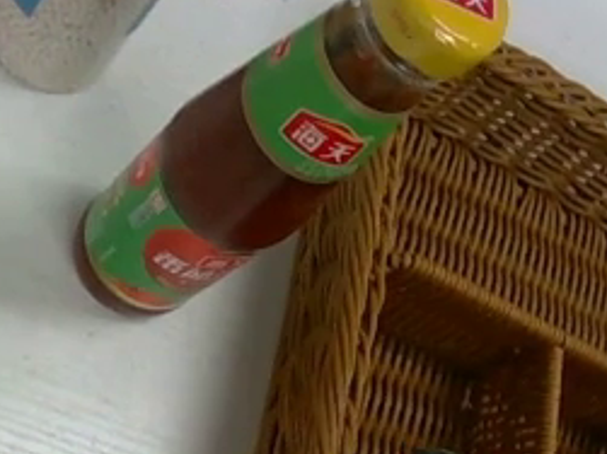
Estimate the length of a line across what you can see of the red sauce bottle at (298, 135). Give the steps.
Physical size ≈ 4.1 cm
Edge pixels: (239, 71), (339, 180)
Size in pixels = √((339 - 239)² + (180 - 71)²) = 148 px
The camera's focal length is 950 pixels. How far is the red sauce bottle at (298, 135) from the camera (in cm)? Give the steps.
Distance = focal length · physical size / size in pixels = 950 · 4.1 / 148 = 26.3 cm
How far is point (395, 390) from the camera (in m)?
0.415
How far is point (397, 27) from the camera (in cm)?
21.3
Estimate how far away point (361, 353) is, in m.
0.343
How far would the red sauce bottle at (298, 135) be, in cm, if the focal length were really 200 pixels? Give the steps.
Distance = focal length · physical size / size in pixels = 200 · 4.1 / 148 = 5.5 cm
